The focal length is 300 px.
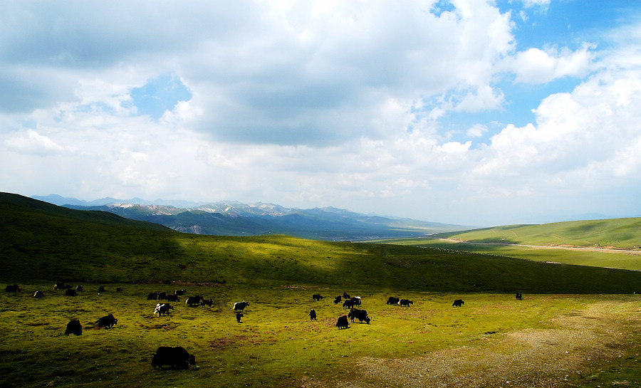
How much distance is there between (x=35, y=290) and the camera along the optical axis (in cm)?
4309

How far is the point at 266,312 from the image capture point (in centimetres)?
4125

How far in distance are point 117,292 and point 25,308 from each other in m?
13.5

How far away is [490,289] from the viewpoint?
2847 inches

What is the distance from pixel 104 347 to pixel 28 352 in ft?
14.9

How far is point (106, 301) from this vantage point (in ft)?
134

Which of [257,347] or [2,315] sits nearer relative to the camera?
[257,347]

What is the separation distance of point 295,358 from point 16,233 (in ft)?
294

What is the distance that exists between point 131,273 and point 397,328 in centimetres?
5656

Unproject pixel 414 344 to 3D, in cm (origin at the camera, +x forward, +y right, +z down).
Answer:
(2575, 822, 1315)

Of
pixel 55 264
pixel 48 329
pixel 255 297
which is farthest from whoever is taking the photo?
pixel 55 264

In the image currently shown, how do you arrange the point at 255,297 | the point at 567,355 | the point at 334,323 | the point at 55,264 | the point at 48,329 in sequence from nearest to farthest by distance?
the point at 567,355 → the point at 48,329 → the point at 334,323 → the point at 255,297 → the point at 55,264

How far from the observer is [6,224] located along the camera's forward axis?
78.8 metres

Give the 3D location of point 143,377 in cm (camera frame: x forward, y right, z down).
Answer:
(1794, -1074, 1115)

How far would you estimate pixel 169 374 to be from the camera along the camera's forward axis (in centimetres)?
1852

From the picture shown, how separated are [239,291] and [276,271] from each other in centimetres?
2004

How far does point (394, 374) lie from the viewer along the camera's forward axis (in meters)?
18.6

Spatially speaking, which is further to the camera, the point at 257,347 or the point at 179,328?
the point at 179,328

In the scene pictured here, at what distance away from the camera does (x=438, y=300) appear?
53750 mm

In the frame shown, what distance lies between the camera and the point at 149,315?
3619cm

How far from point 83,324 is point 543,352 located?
136 ft

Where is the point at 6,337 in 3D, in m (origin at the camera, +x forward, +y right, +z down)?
(24.09, -25.62, 11.66)

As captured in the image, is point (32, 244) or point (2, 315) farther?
point (32, 244)
